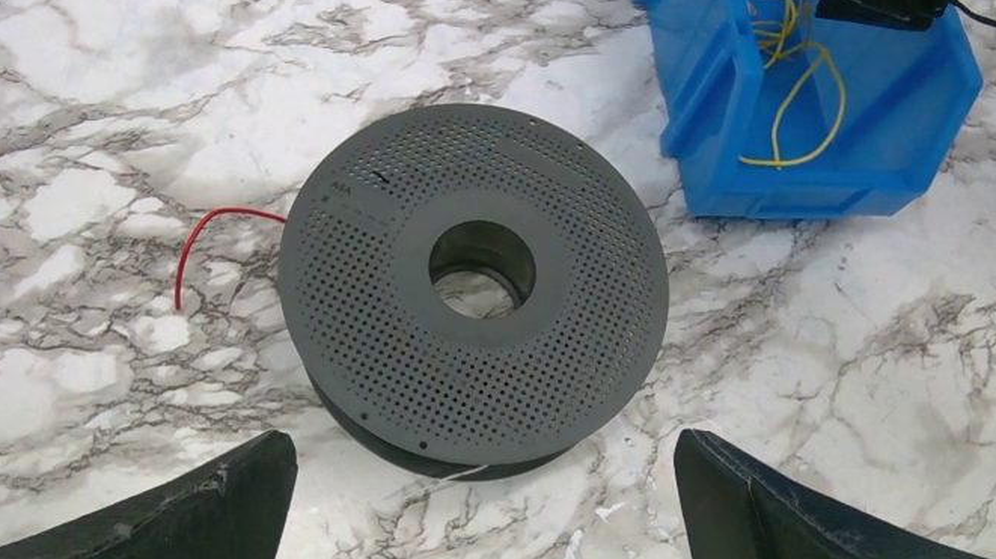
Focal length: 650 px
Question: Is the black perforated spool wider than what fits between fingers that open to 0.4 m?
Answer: No.

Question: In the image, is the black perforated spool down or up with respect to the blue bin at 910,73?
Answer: Down.

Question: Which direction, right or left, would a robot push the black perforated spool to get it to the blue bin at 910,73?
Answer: Right.

